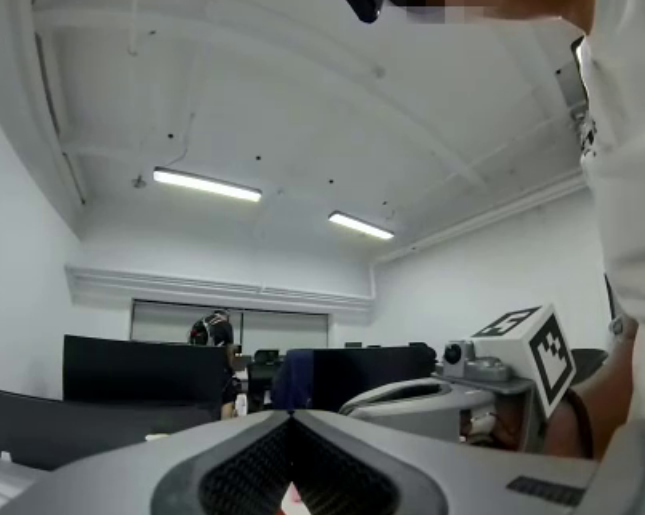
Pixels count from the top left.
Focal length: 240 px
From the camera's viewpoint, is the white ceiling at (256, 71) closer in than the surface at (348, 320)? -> yes
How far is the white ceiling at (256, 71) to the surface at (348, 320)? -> 14.3 ft
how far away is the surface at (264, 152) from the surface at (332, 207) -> 4.9 ft
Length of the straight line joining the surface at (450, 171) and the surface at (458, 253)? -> 4.1 ft
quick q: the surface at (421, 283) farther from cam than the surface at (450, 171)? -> yes
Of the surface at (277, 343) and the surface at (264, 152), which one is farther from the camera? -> the surface at (277, 343)
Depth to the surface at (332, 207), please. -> 13.1 ft
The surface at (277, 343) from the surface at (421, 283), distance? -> 9.2 ft
